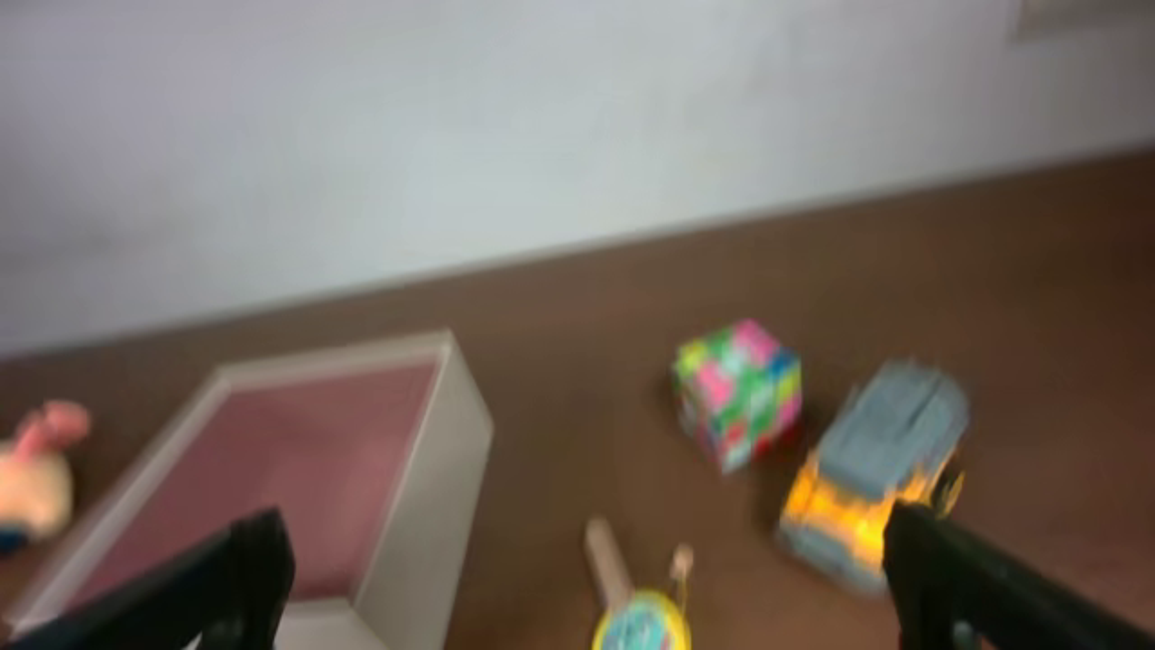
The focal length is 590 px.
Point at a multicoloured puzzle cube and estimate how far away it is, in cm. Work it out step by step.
Location: (735, 371)
Opposite edges: (694, 340), (778, 434)
Apparent size = sqrt((778 - 694)^2 + (434 - 340)^2) = 126 px
True size: about 7.8 cm
Depth = focal length * true size / apparent size = 590 * 7.8 / 126 = 36.5 cm
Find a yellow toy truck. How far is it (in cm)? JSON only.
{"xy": [879, 463], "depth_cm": 27.1}
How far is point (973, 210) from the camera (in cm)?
53.9
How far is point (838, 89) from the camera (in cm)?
55.0
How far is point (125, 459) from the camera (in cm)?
53.1
